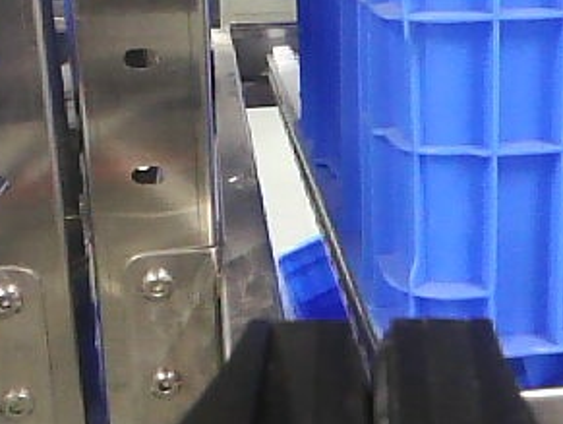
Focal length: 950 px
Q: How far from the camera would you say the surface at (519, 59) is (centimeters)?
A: Approximately 34.5 centimeters.
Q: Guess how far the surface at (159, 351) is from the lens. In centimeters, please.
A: The surface at (159, 351) sits about 38.7 centimeters away.
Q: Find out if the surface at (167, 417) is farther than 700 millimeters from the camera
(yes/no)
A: no
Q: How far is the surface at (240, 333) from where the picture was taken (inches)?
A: Looks like 14.7 inches.
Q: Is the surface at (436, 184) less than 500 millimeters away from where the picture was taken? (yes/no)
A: yes
